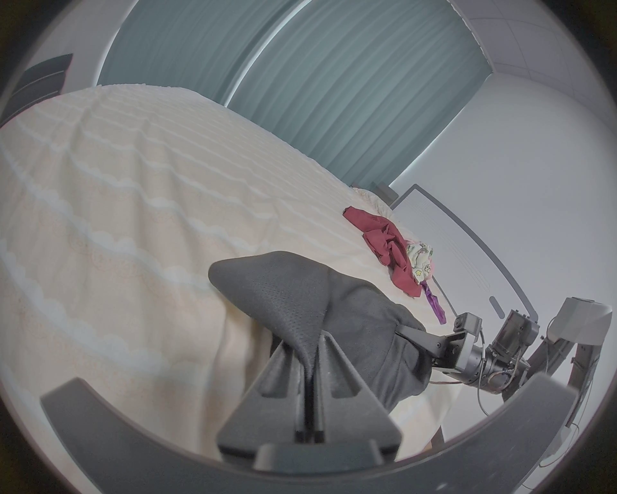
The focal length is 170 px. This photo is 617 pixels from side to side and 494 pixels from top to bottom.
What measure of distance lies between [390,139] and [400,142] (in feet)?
0.405

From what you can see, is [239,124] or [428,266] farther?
[239,124]

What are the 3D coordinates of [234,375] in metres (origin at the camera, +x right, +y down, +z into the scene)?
(-0.054, 0.094, 0.096)

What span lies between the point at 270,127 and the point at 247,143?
979mm

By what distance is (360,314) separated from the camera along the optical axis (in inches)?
7.25

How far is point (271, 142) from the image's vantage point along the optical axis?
2.408ft

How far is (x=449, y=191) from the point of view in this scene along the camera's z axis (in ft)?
3.616

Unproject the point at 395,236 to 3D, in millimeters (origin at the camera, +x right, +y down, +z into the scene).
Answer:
(296, -35, 530)

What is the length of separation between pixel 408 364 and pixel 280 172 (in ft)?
1.726

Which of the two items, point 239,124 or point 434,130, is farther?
point 434,130

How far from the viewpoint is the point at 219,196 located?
8.77 inches

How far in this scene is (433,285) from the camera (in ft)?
2.987

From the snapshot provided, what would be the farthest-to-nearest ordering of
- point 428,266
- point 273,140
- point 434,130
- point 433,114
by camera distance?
1. point 434,130
2. point 433,114
3. point 273,140
4. point 428,266

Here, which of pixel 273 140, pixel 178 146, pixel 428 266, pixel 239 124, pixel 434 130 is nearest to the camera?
pixel 178 146

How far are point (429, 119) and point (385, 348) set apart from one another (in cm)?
211.9

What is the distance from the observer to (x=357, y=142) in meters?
1.378

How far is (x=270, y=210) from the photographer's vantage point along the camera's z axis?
0.286 metres

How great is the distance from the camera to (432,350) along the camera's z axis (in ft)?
0.545

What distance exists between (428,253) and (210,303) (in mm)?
684

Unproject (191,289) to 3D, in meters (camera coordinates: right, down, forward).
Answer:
(-0.098, 0.035, 0.119)

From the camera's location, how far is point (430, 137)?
1.349 m

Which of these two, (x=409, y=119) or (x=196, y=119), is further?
(x=409, y=119)

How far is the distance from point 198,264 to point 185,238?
3.3 centimetres
